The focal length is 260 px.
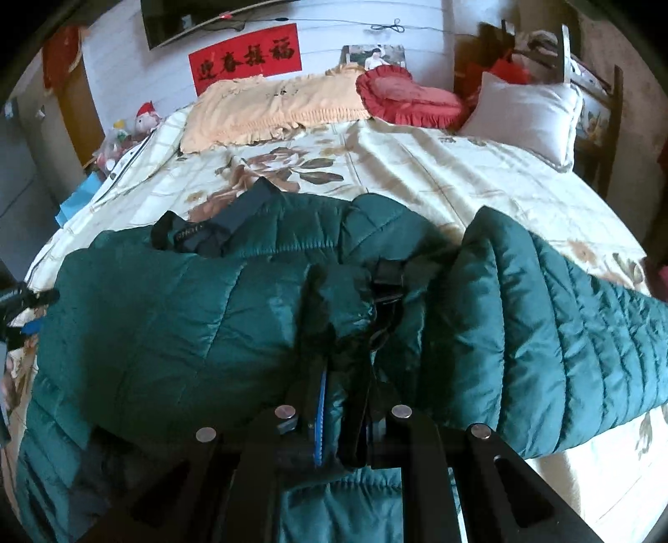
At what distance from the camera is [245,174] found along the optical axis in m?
0.333

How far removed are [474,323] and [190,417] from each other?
0.147 metres

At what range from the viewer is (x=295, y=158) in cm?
39.0

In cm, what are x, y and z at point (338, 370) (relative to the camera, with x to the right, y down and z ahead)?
(0.1, 3.1, 10.5)

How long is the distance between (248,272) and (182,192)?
0.353 meters

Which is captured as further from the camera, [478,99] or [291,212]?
[478,99]

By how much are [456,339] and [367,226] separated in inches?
4.39

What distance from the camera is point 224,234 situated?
0.217 meters

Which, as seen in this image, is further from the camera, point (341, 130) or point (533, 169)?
point (341, 130)

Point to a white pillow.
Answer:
(526,112)

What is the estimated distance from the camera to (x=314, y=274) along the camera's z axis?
0.504ft

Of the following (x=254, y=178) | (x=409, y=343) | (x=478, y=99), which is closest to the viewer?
(x=409, y=343)

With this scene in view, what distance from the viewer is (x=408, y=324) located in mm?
127

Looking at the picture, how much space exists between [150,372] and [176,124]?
1.020 m

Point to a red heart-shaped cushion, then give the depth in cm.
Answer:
[405, 96], 59.1 cm

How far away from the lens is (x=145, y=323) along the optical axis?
0.133m

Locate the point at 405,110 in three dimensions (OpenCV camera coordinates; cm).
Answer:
(20.4, -55.1, 59.7)

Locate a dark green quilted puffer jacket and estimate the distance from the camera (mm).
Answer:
(175, 334), 130 mm

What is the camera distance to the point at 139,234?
0.828 feet

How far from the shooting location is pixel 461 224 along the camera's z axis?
242 millimetres

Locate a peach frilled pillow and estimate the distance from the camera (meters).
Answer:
(275, 104), 0.641 meters
